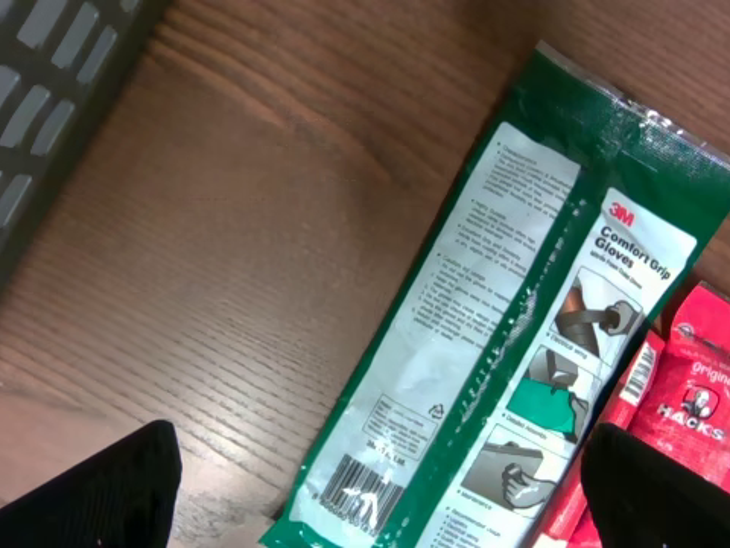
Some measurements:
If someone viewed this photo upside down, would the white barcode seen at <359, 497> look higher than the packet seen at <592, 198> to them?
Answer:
yes
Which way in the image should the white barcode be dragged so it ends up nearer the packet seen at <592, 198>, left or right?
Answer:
right
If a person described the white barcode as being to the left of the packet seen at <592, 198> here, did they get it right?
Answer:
yes
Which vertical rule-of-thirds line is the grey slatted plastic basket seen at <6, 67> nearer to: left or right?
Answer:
left
